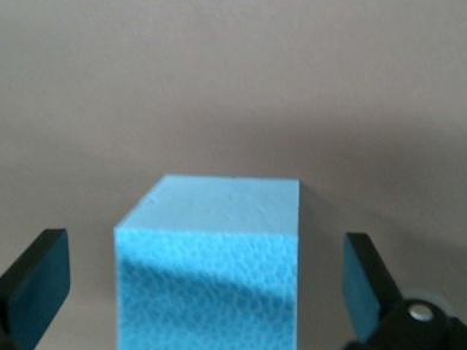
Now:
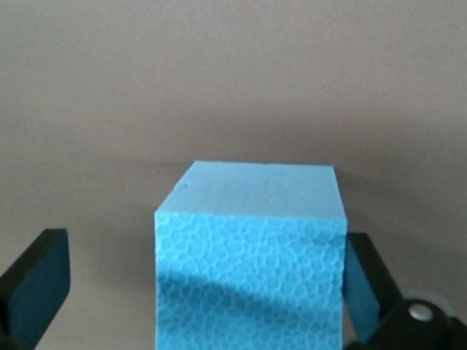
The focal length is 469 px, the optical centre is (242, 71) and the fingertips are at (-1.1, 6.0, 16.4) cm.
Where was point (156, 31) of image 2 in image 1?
[124, 52]
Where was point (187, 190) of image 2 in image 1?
[151, 205]
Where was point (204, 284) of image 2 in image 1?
[163, 297]
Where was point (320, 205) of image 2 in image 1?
[276, 221]
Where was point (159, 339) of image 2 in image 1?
out of view
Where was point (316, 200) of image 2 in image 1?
[274, 216]
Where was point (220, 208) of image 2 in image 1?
[179, 224]
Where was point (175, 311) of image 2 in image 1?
[136, 324]
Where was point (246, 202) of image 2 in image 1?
[206, 217]
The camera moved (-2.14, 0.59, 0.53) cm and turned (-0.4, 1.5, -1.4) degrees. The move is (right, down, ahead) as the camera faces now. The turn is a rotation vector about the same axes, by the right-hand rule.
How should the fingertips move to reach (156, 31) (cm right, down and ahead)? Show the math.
Same point in image 1: (124, 52)
Lens distortion: small
Without the rotation = (124, 52) rotated by (0.4, -1.5, 1.4) degrees = (111, 46)
Parallax in x = 111 - 156 = -45 px
Pixels from centre = 111 - 242 = -131 px
Depth = (focal length * move right - pixels from centre * move ahead) / parallax = (469 * (-2.14) - (-131) * 0.53) / (-45) = (-1003.66 - (-69.43)) / (-45) = -934.23 / (-45) = 20.8 cm
Right of the camera = (x - centre x) * depth / focal length = (156 - 242) * 20.8 / 469 = -3.8 cm
Down from the camera = (y - centre y) * depth / focal length = (31 - 71) * 20.8 / 469 = -1.8 cm
From the fingertips = (right, down, depth) - fingertips = (-3.8, -1.8, 20.8) - (-1.1, 6.0, 16.4) = (-2.7, -7.8, 4.4) cm
Between the fingers? no
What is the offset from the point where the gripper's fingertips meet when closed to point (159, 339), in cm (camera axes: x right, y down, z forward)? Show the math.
Same point in image 1: out of view, so can't triangulate
Depth ≈ 14.7 cm
Right of the camera = (x - centre x) * depth / focal length = (159 - 242) * 14.7 / 469 = -2.6 cm
Down from the camera = (y - centre y) * depth / focal length = (339 - 71) * 14.7 / 469 = 8.4 cm
From the fingertips = (right, down, depth) - fingertips = (-2.6, 8.4, 14.7) - (-1.1, 6.0, 16.4) = (-1.5, 2.4, -1.7) cm
Between the fingers? no
